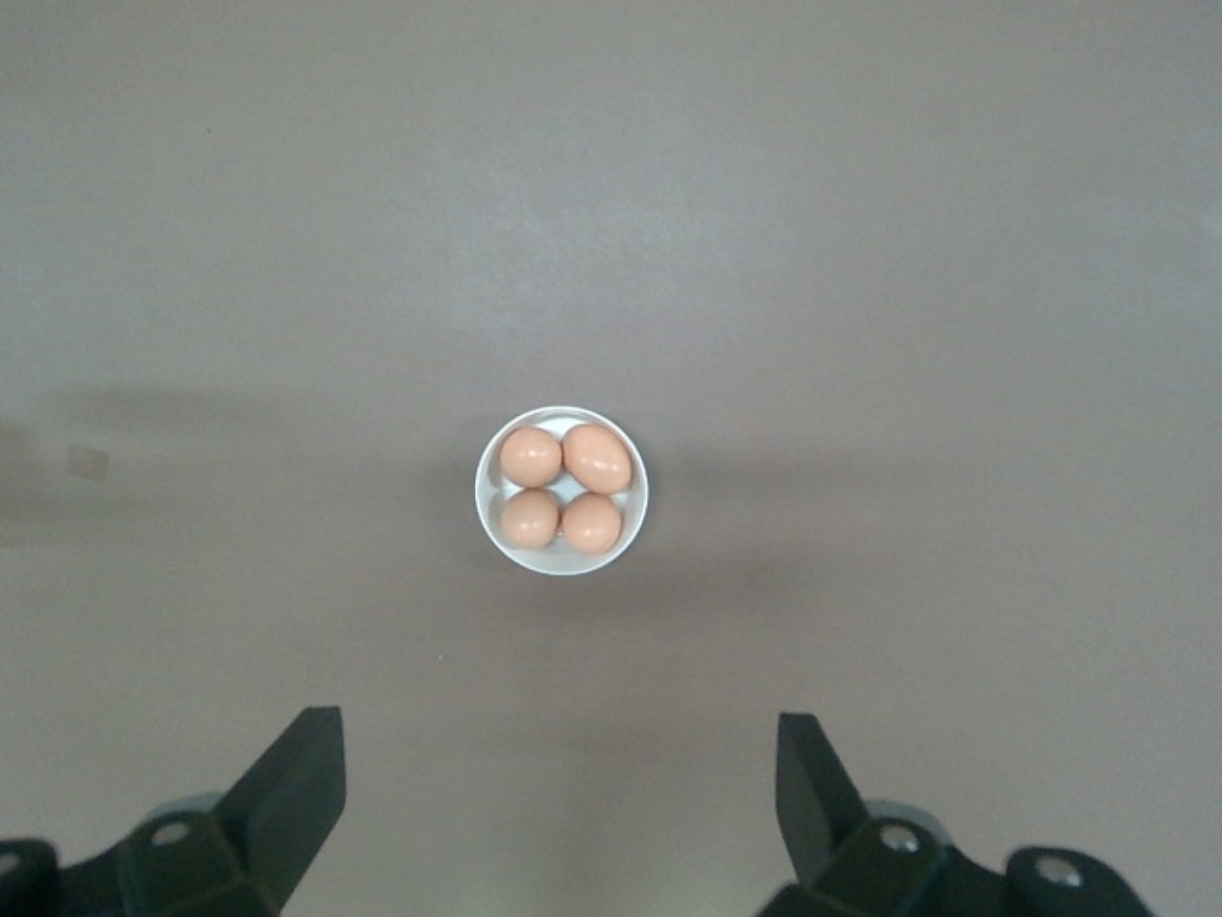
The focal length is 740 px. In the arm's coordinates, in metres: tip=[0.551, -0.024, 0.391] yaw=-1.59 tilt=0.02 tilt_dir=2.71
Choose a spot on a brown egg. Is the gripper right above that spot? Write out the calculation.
Brown egg: pixel (596, 457)
Spot straight below the gripper: (599, 480)
Gap right in the picture ≈ -0.002 m
Gap up in the picture ≈ 0.016 m
Picture right, in the arm's axes = (cos(yaw), sin(yaw)) = (cos(-1.59), sin(-1.59)) = (-0.019, -1.000)
Picture up, in the arm's axes = (-sin(yaw), cos(yaw)) = (1.000, -0.019)
Move = gap right × picture right + gap up × picture up = -0.002 × (-0.019, -1.000) + 0.016 × (1.000, -0.019) = (0.016, 0.002) m
Target = tip + move = (0.551, -0.024) + (0.016, 0.002) = (0.567, -0.022) m
Distance to move = √(0.016² + 0.002²) = 0.016 m
Lined up (within 0.02 m)? 0.016 < 0.02, so yes
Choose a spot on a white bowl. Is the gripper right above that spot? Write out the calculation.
White bowl: pixel (558, 558)
Spot straight below the gripper: (599, 480)
Gap right in the picture ≈ -0.030 m
Gap up in the picture ≈ -0.056 m
Picture right, in the arm's axes = (cos(yaw), sin(yaw)) = (cos(-1.59), sin(-1.59)) = (-0.019, -1.000)
Picture up, in the arm's axes = (-sin(yaw), cos(yaw)) = (1.000, -0.019)
Move = gap right × picture right + gap up × picture up = -0.030 × (-0.019, -1.000) + (-0.056) × (1.000, -0.019) = (-0.055, 0.031) m
Target = tip + move = (0.551, -0.024) + (-0.055, 0.031) = (0.496, 0.007) m
Distance to move = √((-0.055)² + 0.031²) = 0.063 m
Lined up (within 0.02 m)? 0.063 ≥ 0.02, so no
